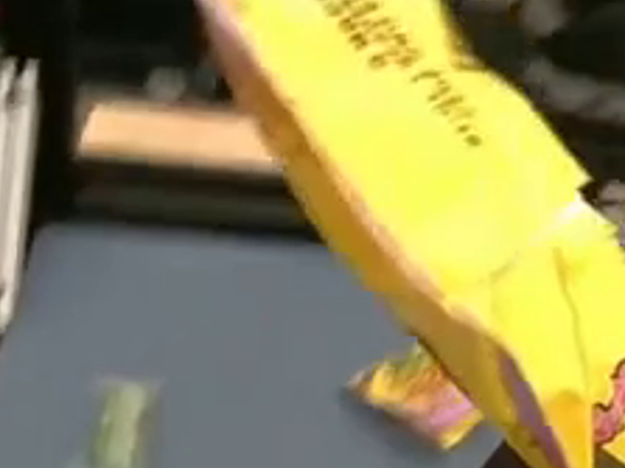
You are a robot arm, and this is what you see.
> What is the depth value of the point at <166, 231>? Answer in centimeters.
63.2 centimeters
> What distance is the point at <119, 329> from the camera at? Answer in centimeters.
54.2 centimeters
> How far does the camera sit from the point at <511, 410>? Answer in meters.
0.086 meters
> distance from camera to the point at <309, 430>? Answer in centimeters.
48.4 centimeters
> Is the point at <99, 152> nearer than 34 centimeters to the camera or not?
nope
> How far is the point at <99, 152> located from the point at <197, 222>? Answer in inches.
4.0 inches
